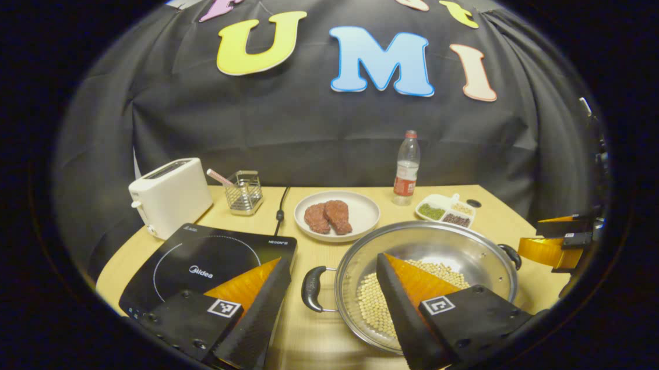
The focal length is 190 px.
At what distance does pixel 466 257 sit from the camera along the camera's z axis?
0.25 meters

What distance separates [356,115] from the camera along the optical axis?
20.65 inches

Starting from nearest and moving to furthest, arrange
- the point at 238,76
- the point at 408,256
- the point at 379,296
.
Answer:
the point at 379,296 → the point at 408,256 → the point at 238,76

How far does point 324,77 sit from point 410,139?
0.33 meters

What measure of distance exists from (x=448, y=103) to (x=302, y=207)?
2.030 ft

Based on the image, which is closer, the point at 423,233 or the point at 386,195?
the point at 423,233

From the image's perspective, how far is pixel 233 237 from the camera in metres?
0.31

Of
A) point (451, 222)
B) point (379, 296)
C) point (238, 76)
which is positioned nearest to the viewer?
point (379, 296)

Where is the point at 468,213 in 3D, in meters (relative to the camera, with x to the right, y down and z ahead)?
(0.383, 0.094, 0.405)

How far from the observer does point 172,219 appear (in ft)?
1.07

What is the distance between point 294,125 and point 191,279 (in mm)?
533

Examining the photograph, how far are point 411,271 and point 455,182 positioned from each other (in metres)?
0.69

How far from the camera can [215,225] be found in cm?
42.7

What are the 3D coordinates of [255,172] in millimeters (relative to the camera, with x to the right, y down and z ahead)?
(-221, -41, 525)

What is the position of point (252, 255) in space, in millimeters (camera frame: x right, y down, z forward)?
(-126, 133, 268)

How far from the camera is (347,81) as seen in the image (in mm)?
483

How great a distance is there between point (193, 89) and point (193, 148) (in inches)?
10.47

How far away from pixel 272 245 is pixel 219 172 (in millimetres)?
502

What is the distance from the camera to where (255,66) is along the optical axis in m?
0.45

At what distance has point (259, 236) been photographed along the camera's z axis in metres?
0.32

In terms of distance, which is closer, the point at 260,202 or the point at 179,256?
the point at 179,256

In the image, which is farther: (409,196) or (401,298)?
(409,196)

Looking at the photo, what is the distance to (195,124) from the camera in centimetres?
52.8
